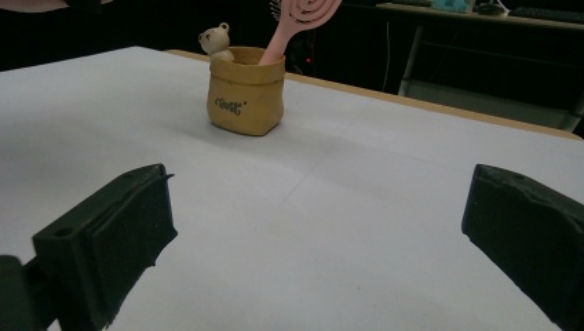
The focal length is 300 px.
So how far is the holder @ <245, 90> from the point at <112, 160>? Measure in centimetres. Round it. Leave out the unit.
14
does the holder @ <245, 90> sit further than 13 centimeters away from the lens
Yes.
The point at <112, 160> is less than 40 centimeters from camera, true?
Yes.
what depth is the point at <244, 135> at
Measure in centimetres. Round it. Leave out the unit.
33
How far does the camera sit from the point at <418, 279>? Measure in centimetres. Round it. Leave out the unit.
18
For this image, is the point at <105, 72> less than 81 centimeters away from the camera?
Yes.
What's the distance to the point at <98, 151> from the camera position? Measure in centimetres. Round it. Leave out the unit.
28
